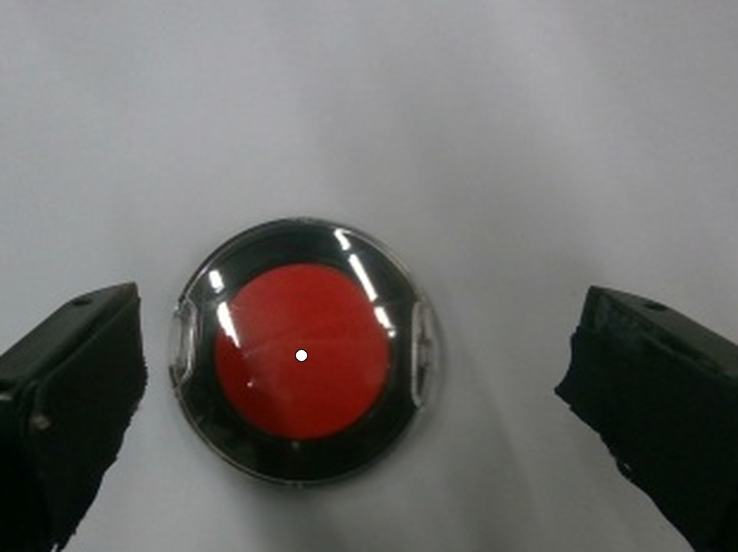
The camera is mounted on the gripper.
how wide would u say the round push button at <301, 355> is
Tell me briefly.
The true width of the round push button at <301, 355> is 5.8 cm.
